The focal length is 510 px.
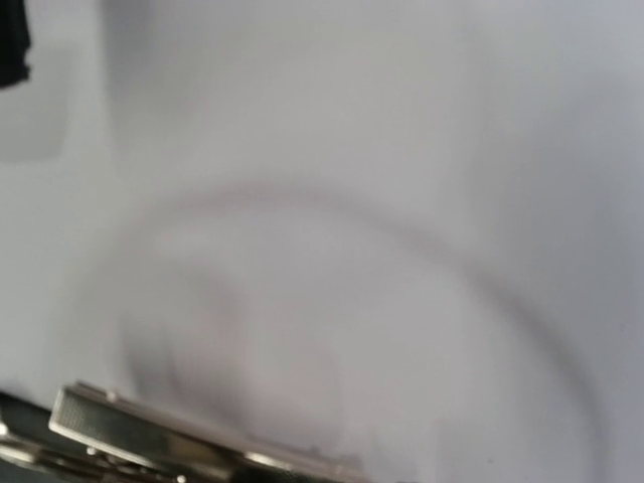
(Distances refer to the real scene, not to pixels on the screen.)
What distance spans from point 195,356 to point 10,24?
3.28 inches

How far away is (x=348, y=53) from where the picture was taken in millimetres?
132

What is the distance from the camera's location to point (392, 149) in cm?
13.3

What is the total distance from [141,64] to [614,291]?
14.9cm

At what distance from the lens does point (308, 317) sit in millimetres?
127

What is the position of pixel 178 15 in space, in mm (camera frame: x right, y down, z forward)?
(-36, -59, 125)

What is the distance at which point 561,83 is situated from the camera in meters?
0.14

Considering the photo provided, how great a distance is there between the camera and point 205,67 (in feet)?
0.41

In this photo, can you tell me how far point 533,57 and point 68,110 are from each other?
13.1 cm

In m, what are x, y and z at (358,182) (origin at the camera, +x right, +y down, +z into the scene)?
(0.011, -0.015, 0.131)

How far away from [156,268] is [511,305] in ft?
0.31

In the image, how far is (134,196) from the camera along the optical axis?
122 millimetres

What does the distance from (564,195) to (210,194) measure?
0.10 metres

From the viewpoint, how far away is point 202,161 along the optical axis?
0.410 ft

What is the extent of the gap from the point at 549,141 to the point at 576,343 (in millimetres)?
60

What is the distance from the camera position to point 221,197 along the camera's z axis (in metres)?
0.12

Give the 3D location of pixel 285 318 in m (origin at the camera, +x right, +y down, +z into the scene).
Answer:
(-0.008, 0.019, 0.126)

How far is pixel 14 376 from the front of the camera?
11.4cm
